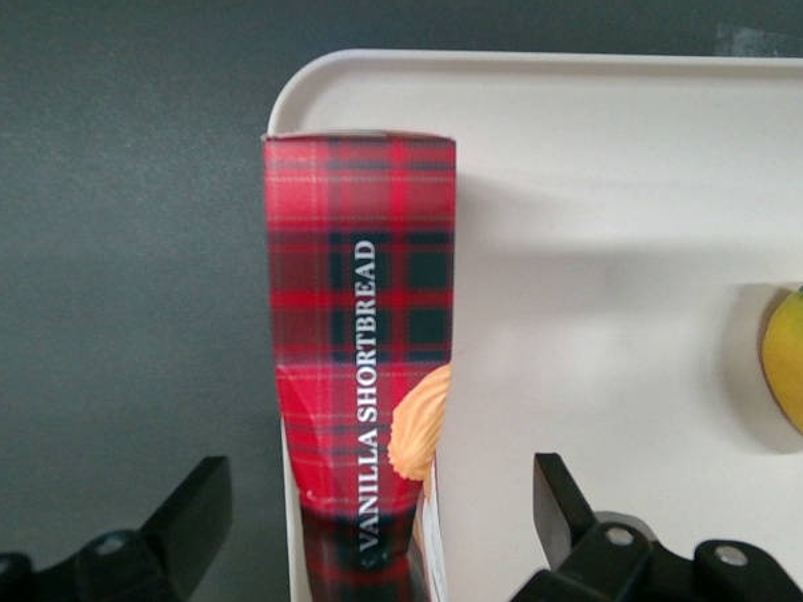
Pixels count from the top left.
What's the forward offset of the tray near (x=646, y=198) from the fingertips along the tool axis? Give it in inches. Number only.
2.7
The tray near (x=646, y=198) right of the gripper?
yep
